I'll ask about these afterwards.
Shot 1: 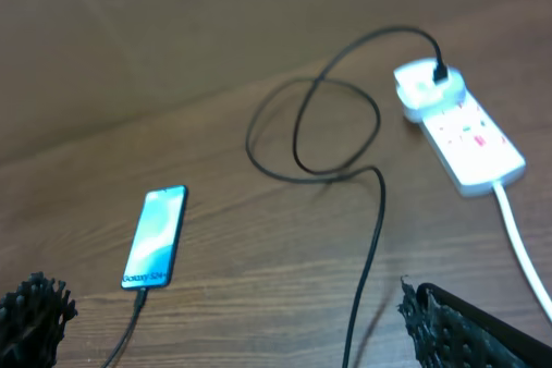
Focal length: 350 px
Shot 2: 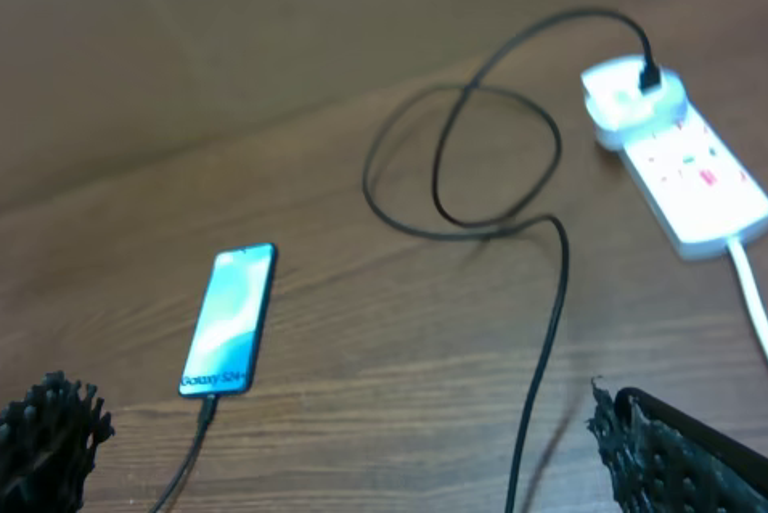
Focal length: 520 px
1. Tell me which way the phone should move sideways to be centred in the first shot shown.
Right
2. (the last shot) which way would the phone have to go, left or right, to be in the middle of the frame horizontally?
Right
